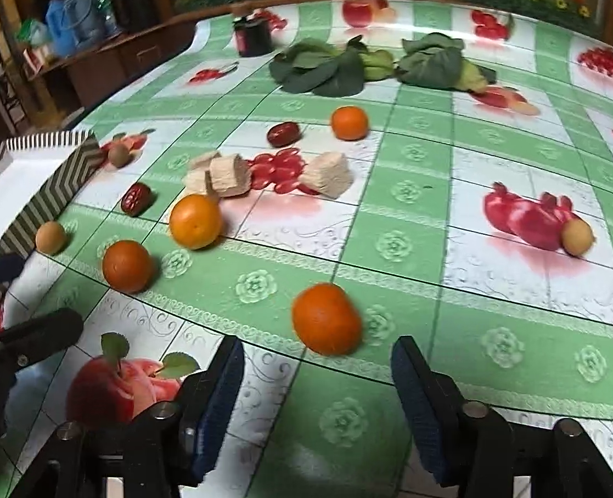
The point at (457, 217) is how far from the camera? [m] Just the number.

0.201

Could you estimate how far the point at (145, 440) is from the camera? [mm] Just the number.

60

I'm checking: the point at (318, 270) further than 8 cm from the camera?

Yes

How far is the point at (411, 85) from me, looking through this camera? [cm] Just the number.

33.7

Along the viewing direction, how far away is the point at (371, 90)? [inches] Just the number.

13.0

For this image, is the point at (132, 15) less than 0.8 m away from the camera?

No

